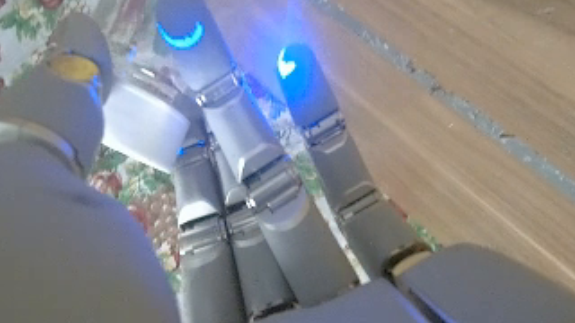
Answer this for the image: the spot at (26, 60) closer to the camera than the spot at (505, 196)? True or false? false
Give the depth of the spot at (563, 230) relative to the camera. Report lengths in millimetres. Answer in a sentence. The camera depth at the spot at (563, 230) is 321 mm.
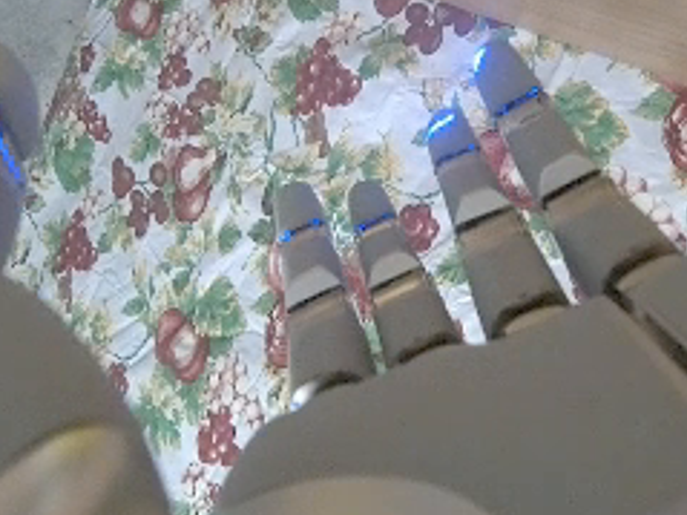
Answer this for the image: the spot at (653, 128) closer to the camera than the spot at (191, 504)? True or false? true
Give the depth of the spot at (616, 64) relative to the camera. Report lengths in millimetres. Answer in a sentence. The camera depth at the spot at (616, 64) is 513 mm.
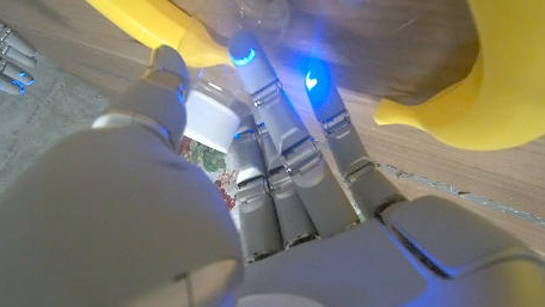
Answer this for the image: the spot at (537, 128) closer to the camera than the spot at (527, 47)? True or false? false
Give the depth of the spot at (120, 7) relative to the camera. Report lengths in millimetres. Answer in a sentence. The camera depth at the spot at (120, 7) is 186 mm.
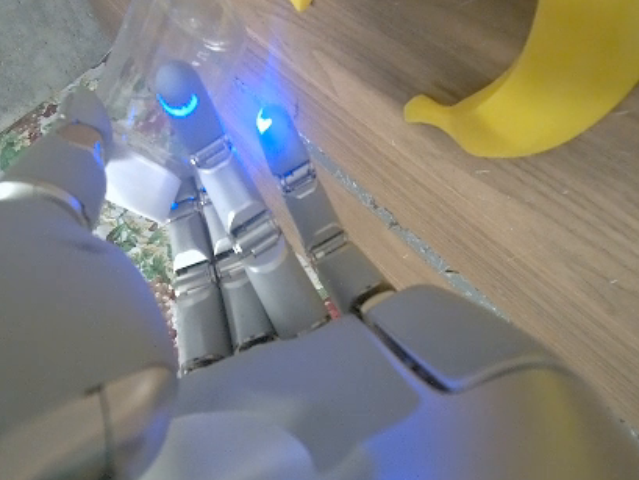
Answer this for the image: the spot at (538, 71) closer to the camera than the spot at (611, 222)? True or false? true
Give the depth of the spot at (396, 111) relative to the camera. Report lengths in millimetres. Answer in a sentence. The camera depth at the spot at (396, 111) is 257 mm.
